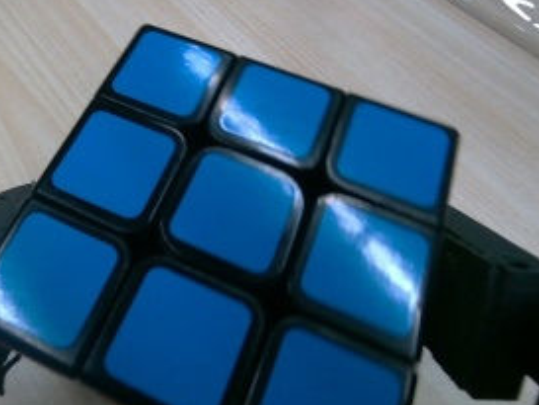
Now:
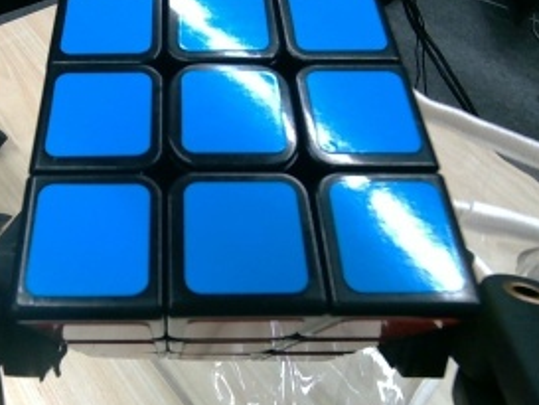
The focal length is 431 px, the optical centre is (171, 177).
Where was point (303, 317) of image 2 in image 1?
on the gripper
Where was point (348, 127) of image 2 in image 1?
moved
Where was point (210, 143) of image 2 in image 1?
moved
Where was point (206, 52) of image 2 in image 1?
moved
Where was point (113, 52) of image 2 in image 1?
moved
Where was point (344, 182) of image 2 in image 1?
moved
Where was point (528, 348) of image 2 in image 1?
on the gripper
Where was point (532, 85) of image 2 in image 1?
out of view
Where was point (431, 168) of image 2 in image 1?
on the gripper
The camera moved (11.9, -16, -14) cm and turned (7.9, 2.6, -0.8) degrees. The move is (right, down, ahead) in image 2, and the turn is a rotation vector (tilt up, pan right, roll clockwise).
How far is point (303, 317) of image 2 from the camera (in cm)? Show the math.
Same point in image 1: it moves with the camera, so can't triangulate
Depth by eye ≈ 6.2 cm
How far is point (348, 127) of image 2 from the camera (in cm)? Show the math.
Same point in image 1: it moved, so can't triangulate
Depth by eye ≈ 7.4 cm
